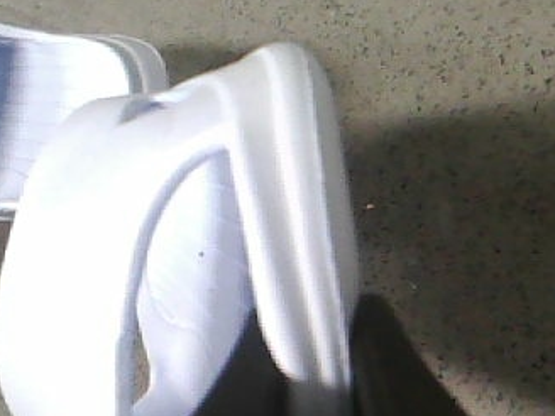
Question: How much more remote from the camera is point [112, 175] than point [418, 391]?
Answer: 7.4 cm

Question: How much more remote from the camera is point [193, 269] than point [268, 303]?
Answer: 10.0 cm

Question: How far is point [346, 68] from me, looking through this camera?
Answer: 39.0 cm

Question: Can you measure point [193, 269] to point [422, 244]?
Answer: 14.5 cm

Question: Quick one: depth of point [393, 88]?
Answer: 36.2 cm

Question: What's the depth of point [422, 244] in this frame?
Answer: 32.7 cm

